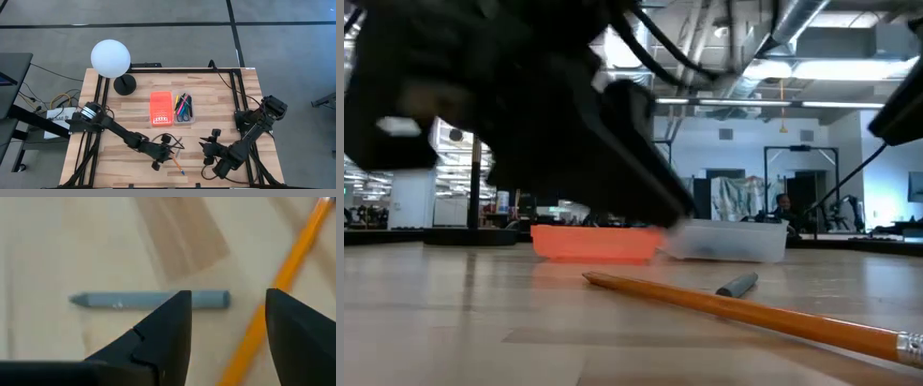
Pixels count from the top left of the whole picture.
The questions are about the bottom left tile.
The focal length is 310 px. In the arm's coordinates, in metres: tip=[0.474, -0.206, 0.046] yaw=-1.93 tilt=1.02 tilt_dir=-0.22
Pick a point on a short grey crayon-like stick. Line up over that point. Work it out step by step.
Short grey crayon-like stick: pixel (149, 299)
Spot straight below the gripper: (243, 344)
Gap right in the picture ≈ -0.046 m
Gap up in the picture ≈ 0.025 m
Picture right, in the arm's axes = (cos(yaw), sin(yaw)) = (cos(-1.93), sin(-1.93)) = (-0.352, -0.936)
Picture up, in the arm's axes = (-sin(yaw), cos(yaw)) = (0.936, -0.352)
Move = gap right × picture right + gap up × picture up = -0.046 × (-0.352, -0.936) + 0.025 × (0.936, -0.352) = (0.040, 0.034) m
New position = tip + move = (0.474, -0.206) + (0.040, 0.034) = (0.514, -0.172) m
Distance to move = √(0.040² + 0.034²) = 0.052 m
Lined up before moving (within 0.02 m)? 0.052 ≥ 0.02, so no
